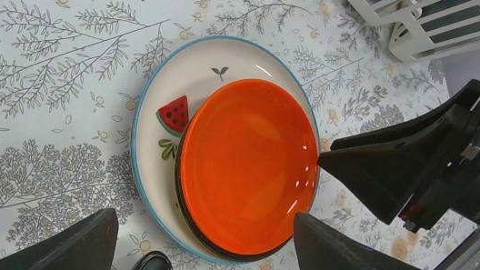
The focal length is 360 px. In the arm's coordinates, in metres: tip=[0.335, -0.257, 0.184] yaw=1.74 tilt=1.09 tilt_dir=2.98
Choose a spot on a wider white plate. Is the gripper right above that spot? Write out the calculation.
Wider white plate: at (187, 74)
Going straight down, the gripper lands at: (97, 217)
Error right in the image ≈ 0.063 m
Error up in the image ≈ 0.124 m
Image right, in the arm's axes = (cos(yaw), sin(yaw)) = (cos(1.74), sin(1.74)) = (-0.168, 0.986)
Image up, in the arm's axes = (-sin(yaw), cos(yaw)) = (-0.986, -0.168)
Move = error right * image right + error up * image up = 0.063 * (-0.168, 0.986) + 0.124 * (-0.986, -0.168) = (-0.133, 0.041) m
Target = tip + move = (0.335, -0.257) + (-0.133, 0.041) = (0.202, -0.216) m
Distance to move = sqrt((-0.133)^2 + 0.041^2) = 0.139 m
Lined up (within 0.02 m)? 0.139 >= 0.02, so no
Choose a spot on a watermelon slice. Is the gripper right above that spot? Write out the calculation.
Watermelon slice: at (173, 115)
Going straight down, the gripper lands at: (97, 217)
Error right in the image ≈ 0.052 m
Error up in the image ≈ 0.087 m
Image right, in the arm's axes = (cos(yaw), sin(yaw)) = (cos(1.74), sin(1.74)) = (-0.168, 0.986)
Image up, in the arm's axes = (-sin(yaw), cos(yaw)) = (-0.986, -0.168)
Move = error right * image right + error up * image up = 0.052 * (-0.168, 0.986) + 0.087 * (-0.986, -0.168) = (-0.095, 0.037) m
Target = tip + move = (0.335, -0.257) + (-0.095, 0.037) = (0.240, -0.220) m
Distance to move = sqrt((-0.095)^2 + 0.037^2) = 0.102 m
Lined up (within 0.02 m)? 0.102 >= 0.02, so no
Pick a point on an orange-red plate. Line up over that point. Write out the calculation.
Orange-red plate: at (247, 160)
Going straight down, the gripper lands at: (97, 217)
Error right in the image ≈ 0.120 m
Error up in the image ≈ 0.053 m
Image right, in the arm's axes = (cos(yaw), sin(yaw)) = (cos(1.74), sin(1.74)) = (-0.168, 0.986)
Image up, in the arm's axes = (-sin(yaw), cos(yaw)) = (-0.986, -0.168)
Move = error right * image right + error up * image up = 0.120 * (-0.168, 0.986) + 0.053 * (-0.986, -0.168) = (-0.072, 0.109) m
Target = tip + move = (0.335, -0.257) + (-0.072, 0.109) = (0.263, -0.148) m
Distance to move = sqrt((-0.072)^2 + 0.109^2) = 0.131 m
Lined up before moving (within 0.02 m)? 0.131 >= 0.02, so no
